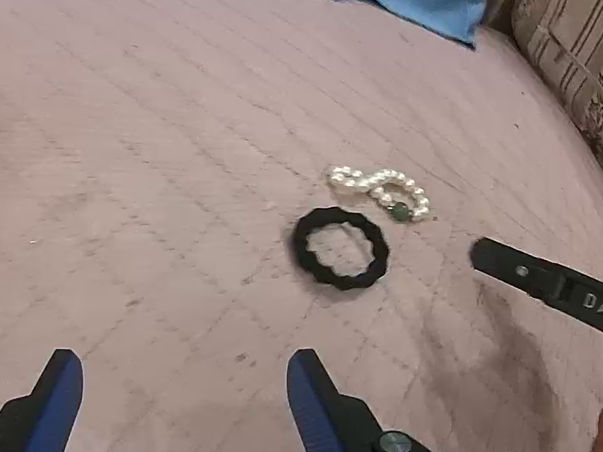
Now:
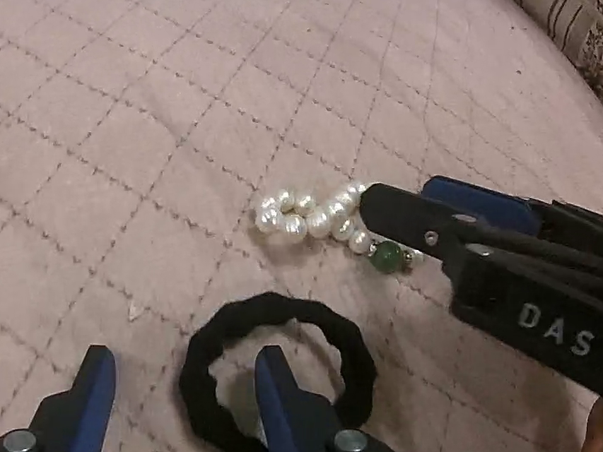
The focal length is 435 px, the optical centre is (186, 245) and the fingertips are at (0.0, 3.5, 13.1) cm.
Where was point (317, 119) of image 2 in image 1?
[368, 137]
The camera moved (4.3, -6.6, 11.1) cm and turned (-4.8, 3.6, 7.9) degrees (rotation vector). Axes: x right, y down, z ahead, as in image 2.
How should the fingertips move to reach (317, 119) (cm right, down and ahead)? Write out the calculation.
Same point in image 1: (368, 137)
Lens distortion: too large to triangulate
Depth by eye ≈ 18.7 cm
Right of the camera ≈ 6.0 cm
Down from the camera ≈ -5.8 cm
Offset = (right, down, depth) - fingertips = (6.0, -5.8, 18.7) - (0.0, 3.5, 13.1) = (6.0, -9.3, 5.6) cm
Between the fingers? no
